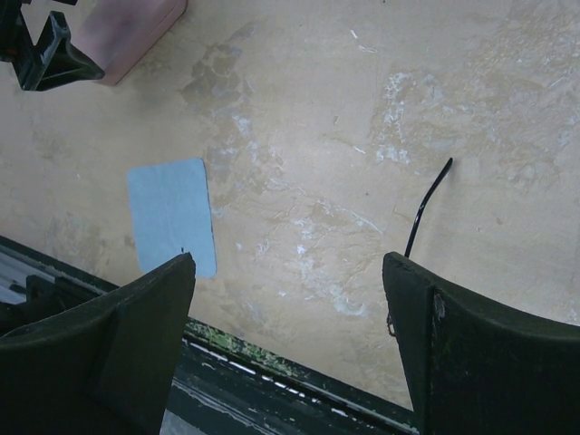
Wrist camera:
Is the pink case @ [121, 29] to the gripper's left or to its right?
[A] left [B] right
A

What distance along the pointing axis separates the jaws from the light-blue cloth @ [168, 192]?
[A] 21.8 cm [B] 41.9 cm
A

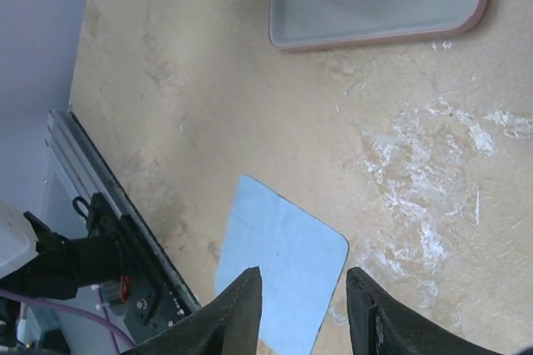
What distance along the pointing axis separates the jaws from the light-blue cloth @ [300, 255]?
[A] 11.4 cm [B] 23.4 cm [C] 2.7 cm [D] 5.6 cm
A

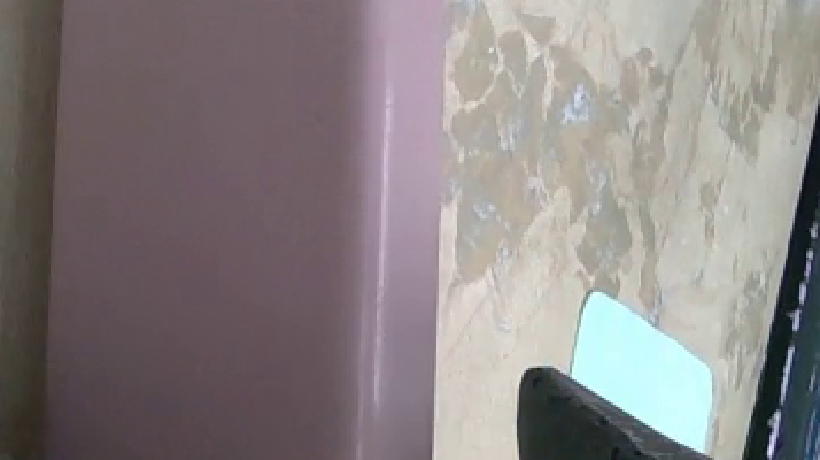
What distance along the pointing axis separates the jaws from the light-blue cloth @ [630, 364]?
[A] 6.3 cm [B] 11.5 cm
B

